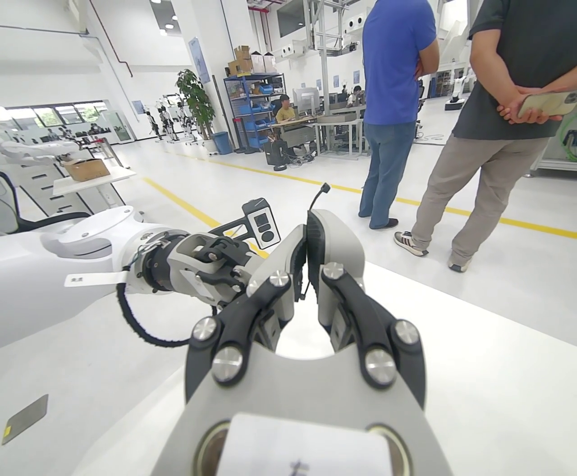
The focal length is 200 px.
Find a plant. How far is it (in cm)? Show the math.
Position in the image: (191, 88)
Edges: (188, 108), (208, 98)
Apparent size = sqrt((208 - 188)**2 + (108 - 98)**2) = 22 px
True size ~ 52.4 cm
Depth = focal length * true size / apparent size = 200 * 52.4 / 22 = 476.4 cm
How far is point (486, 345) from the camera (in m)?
0.35
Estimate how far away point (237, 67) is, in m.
4.26
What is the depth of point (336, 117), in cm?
374.8
